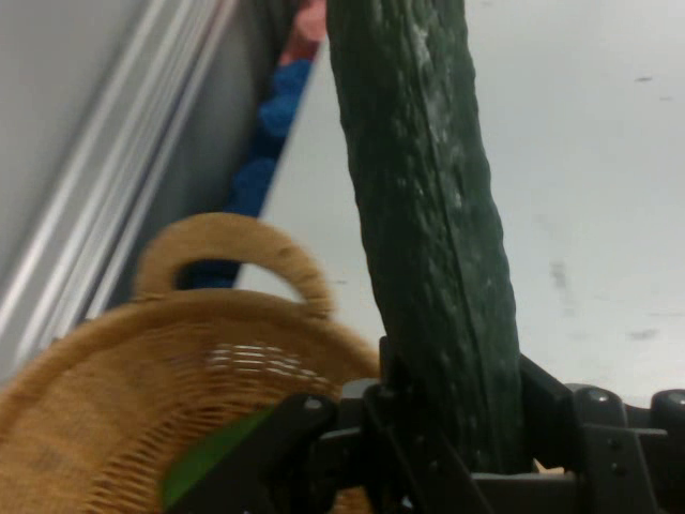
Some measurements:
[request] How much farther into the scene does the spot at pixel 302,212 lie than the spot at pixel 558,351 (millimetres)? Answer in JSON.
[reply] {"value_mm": 86}
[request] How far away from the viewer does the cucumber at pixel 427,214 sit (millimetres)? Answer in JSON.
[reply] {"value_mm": 128}
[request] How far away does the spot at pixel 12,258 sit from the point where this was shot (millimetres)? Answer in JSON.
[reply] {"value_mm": 512}
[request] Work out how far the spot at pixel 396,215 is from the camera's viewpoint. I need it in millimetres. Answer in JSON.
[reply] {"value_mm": 130}
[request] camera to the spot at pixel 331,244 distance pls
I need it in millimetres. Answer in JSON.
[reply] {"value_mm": 483}
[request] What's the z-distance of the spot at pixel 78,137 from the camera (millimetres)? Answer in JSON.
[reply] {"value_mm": 575}
